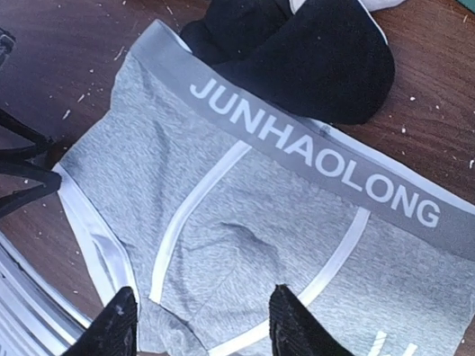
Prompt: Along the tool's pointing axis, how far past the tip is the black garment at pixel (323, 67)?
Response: About 9.8 cm, forward only.

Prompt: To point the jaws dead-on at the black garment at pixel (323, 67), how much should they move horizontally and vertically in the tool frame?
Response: Move 6.8 cm right and 6.0 cm up.

